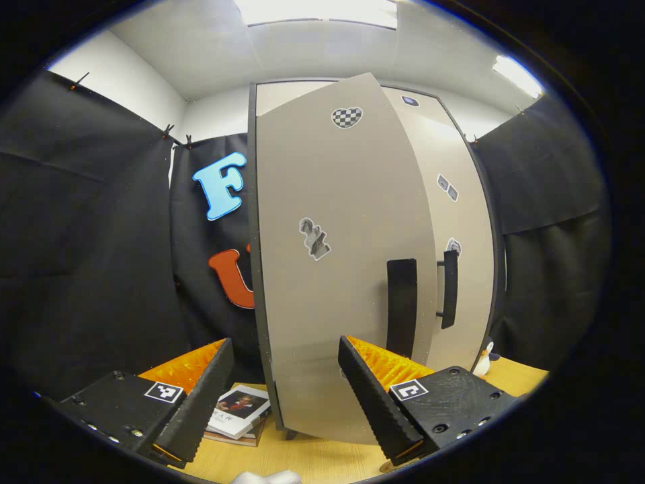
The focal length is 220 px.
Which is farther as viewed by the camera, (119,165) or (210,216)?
(210,216)

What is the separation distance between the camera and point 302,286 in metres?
0.314

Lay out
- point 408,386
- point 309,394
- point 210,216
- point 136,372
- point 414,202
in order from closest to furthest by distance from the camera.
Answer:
point 408,386
point 414,202
point 309,394
point 136,372
point 210,216

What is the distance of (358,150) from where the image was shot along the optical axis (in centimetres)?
28.0

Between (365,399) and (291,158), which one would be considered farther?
(291,158)

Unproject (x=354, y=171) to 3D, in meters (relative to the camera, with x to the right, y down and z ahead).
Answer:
(0.046, -0.110, 0.283)

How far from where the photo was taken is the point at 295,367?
31.5 centimetres

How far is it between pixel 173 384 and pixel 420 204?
0.293 m

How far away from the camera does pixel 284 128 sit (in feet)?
1.080

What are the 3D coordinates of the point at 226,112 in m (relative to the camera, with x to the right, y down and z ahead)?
(-0.682, -1.141, 1.265)

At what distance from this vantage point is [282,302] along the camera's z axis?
1.067 feet

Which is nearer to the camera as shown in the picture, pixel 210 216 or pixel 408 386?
pixel 408 386

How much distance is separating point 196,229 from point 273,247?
0.762m

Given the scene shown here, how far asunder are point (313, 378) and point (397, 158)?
40.5cm

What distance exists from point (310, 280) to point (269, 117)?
1.131 ft

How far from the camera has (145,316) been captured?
59.0 cm

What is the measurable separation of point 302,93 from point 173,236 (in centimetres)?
90.0

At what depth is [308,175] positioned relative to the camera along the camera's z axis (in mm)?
311

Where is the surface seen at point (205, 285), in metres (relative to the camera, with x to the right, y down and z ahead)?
(-0.541, 0.231, 0.891)

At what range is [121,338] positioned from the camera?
0.435m

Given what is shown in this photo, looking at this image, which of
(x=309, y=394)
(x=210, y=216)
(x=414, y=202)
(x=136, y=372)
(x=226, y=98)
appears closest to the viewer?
(x=414, y=202)

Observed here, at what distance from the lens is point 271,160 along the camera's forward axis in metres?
0.339

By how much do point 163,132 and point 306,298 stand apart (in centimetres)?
109.6
